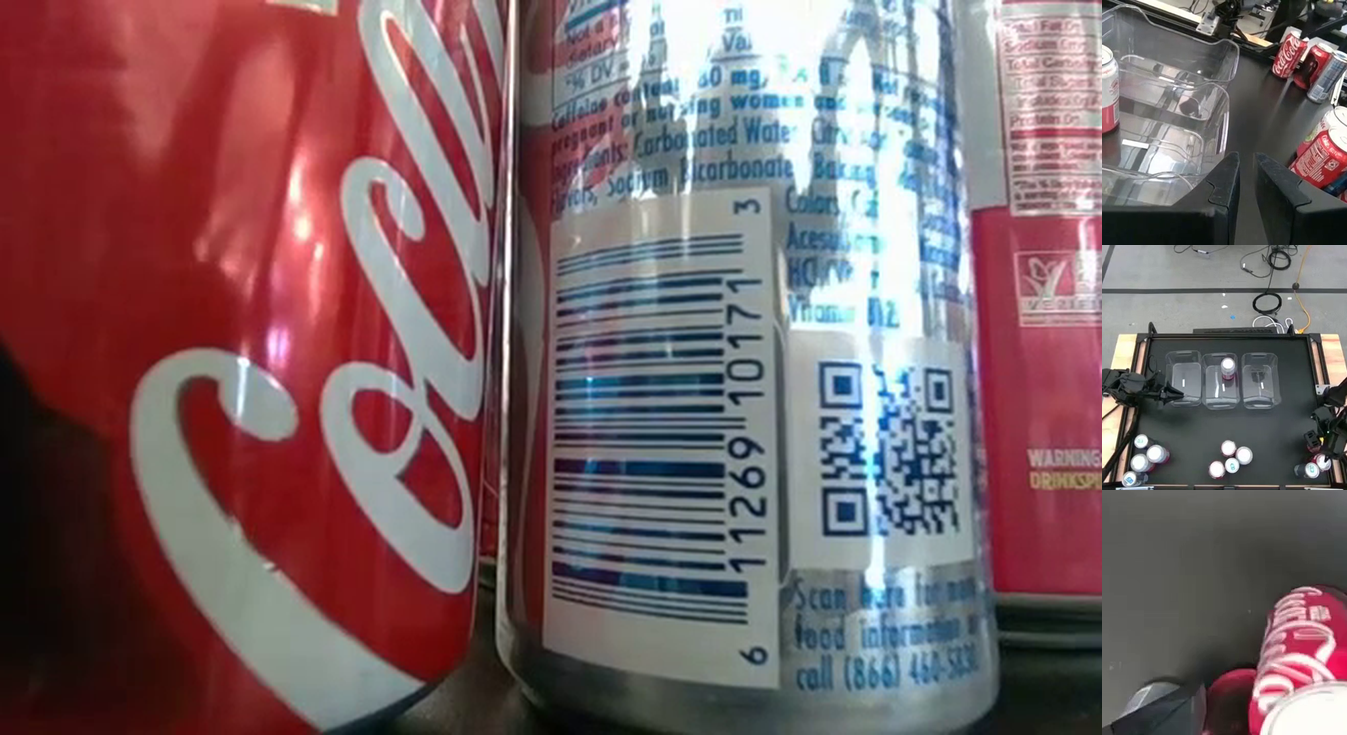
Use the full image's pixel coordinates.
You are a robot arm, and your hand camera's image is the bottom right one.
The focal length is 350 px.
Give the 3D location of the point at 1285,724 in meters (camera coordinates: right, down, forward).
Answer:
(0.023, 0.042, 0.126)

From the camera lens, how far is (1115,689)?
276 millimetres

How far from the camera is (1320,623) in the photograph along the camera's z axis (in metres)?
0.153

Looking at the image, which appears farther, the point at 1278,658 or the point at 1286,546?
the point at 1286,546

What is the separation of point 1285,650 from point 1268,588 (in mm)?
94

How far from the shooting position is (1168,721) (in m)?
0.079

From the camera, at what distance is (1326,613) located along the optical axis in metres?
0.162

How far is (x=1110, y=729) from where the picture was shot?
7.5 cm

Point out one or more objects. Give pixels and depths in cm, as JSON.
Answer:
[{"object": "glossy red cylindrical can", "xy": [1331, 711], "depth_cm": 12.2}]

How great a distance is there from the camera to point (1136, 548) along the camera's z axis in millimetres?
239

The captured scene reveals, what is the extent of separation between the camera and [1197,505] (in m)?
0.223

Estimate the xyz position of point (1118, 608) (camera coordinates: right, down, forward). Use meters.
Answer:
(-0.071, -0.002, 0.254)

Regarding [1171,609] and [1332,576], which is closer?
[1332,576]

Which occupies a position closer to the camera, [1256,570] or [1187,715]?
[1187,715]

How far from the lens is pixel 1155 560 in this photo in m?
0.239

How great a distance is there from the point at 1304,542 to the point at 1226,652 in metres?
0.093

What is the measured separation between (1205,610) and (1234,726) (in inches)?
3.47

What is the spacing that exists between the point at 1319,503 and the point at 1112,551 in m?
0.135
